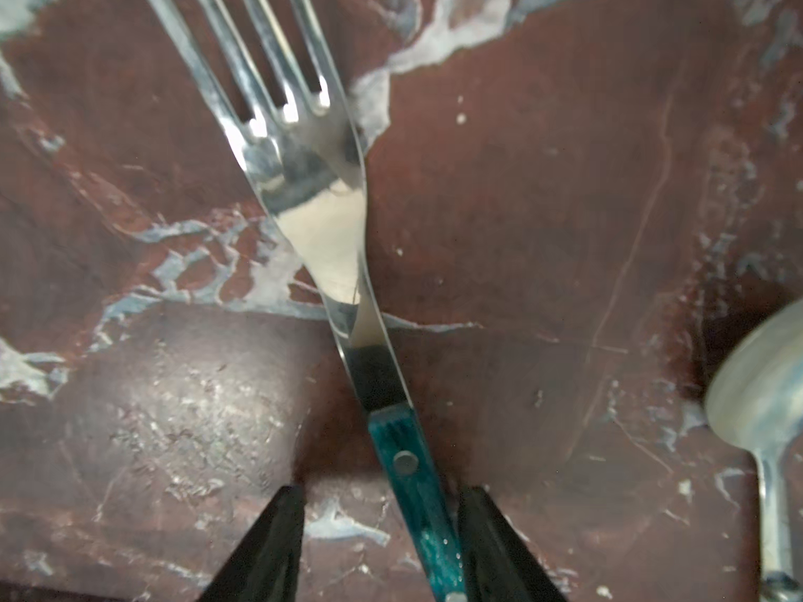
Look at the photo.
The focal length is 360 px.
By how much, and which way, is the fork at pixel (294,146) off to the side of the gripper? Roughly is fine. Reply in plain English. Measured sideways from the fingers, the position of the fork at pixel (294,146) is 2 centimeters to the left.
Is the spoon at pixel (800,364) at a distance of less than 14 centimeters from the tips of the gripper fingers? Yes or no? Yes.
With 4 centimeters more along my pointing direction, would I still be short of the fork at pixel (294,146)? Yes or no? No.
